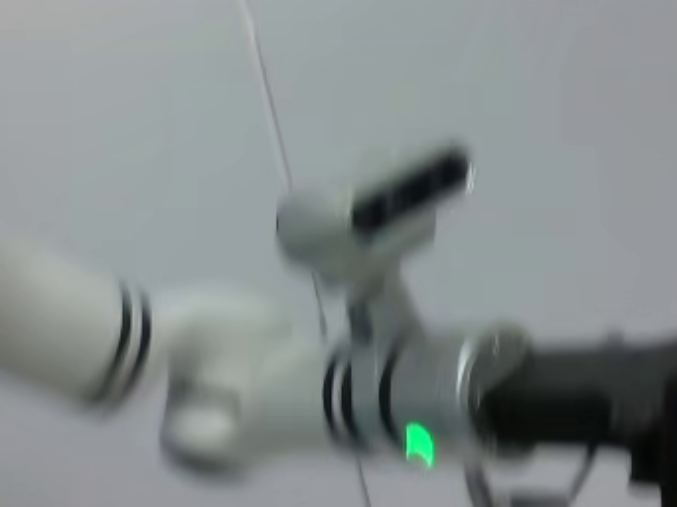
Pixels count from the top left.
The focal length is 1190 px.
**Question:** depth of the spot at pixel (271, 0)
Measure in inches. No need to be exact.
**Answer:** Approximately 34 inches

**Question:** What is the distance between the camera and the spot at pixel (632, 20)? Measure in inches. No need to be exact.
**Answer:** Approximately 35 inches

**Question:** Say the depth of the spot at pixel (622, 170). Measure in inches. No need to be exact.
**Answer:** Approximately 35 inches

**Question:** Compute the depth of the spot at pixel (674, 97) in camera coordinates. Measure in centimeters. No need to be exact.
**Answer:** Approximately 90 centimeters

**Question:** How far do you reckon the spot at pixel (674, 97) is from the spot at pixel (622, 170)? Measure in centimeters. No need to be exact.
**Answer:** Approximately 7 centimeters

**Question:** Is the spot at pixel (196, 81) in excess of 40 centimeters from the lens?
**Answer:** Yes

